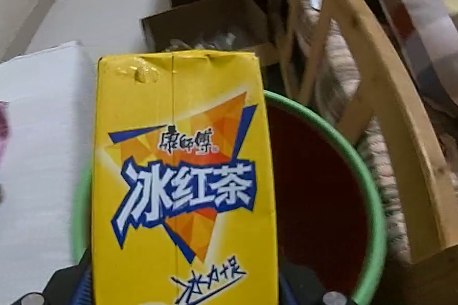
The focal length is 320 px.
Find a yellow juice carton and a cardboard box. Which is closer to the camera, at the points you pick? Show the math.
Yellow juice carton: at (184, 230), depth: about 8.9 cm
Cardboard box: at (199, 20), depth: about 78.2 cm
Depths: 8.9 < 78.2
Closer to the camera: yellow juice carton
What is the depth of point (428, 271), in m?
0.152
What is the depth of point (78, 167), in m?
0.310
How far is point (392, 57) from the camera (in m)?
0.219
